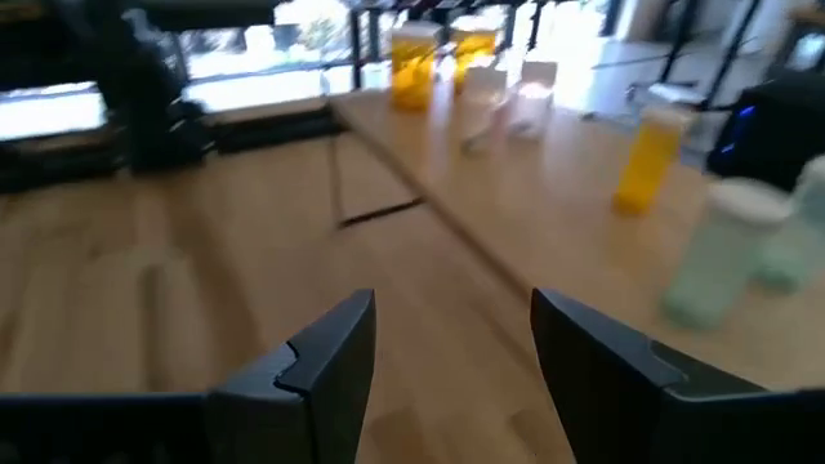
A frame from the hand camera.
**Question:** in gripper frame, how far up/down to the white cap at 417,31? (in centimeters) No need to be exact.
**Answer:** 9 cm up

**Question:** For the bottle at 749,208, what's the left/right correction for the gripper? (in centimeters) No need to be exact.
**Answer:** 11 cm to the right

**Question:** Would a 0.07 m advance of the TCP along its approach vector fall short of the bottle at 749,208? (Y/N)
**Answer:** N

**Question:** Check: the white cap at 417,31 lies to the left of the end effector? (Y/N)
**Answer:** Y

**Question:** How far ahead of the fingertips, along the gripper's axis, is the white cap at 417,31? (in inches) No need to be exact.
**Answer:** 11 in

